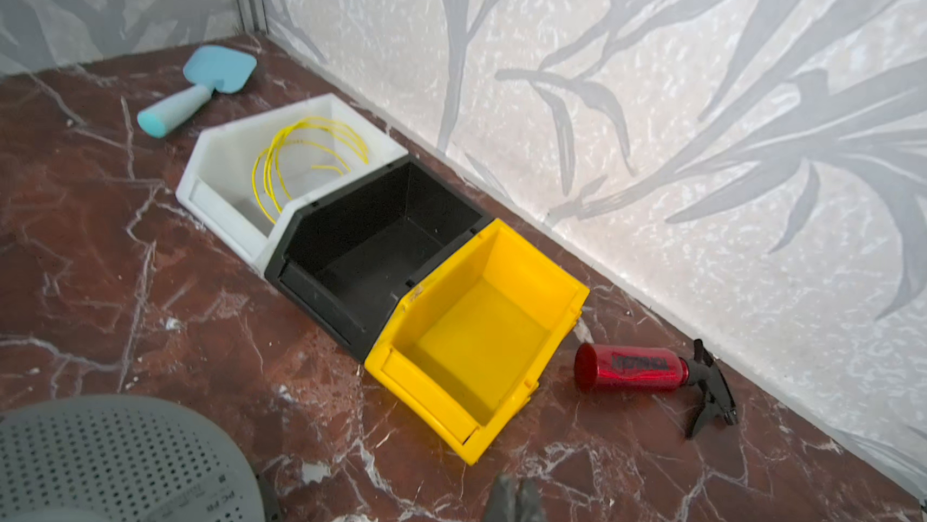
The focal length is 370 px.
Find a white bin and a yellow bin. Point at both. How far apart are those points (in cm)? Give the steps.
White bin: at (214, 191), depth ≈ 36.0 cm
Yellow bin: at (471, 337), depth ≈ 38.1 cm
Gap across the image ≈ 28.6 cm
Depth gap = 38.1 - 36.0 = 2.1 cm
Straight-line distance = √(gap across the image² + depth gap²) = √(28.6² + 2.1²) = 28.7 cm
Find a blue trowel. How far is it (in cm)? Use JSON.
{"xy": [218, 69], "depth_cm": 49.4}
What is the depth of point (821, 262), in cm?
40.0
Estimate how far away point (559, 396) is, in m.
0.377
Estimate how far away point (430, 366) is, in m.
0.351
